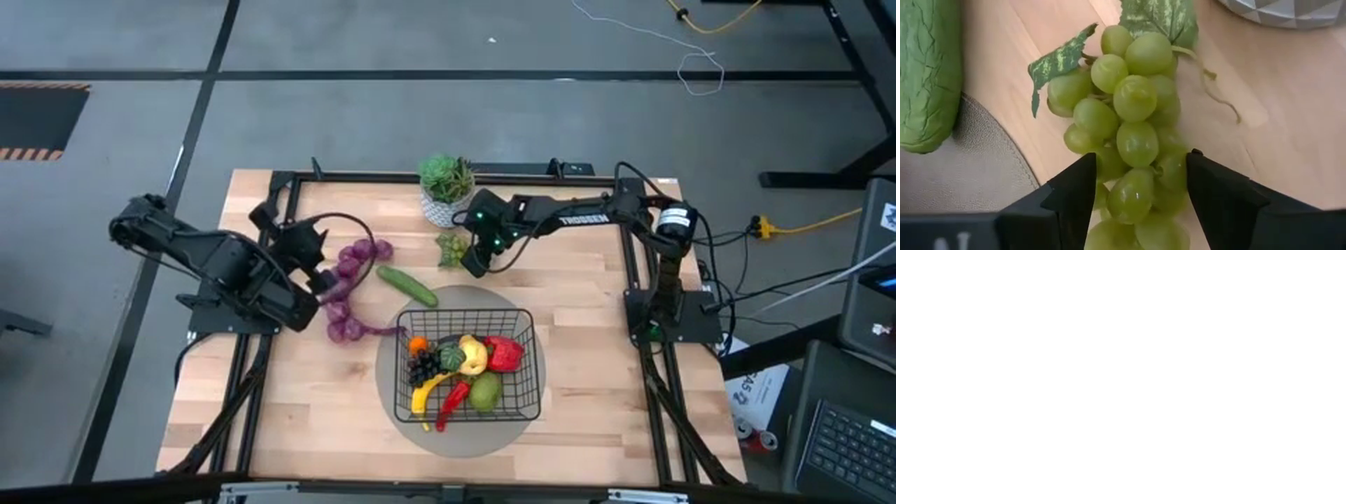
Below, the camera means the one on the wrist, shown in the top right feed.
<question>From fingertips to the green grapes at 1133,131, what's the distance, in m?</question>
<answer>About 0.024 m</answer>
